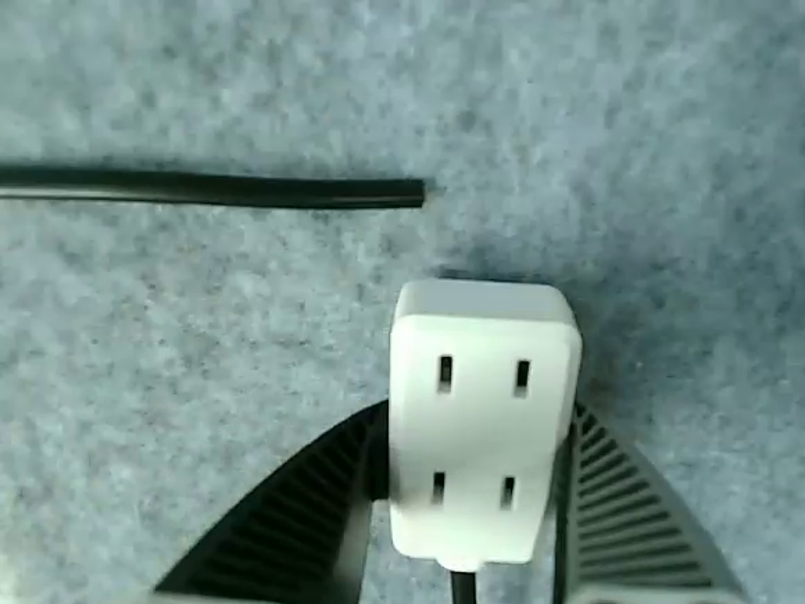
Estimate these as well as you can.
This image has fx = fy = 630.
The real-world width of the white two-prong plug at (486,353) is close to 3 centimeters.
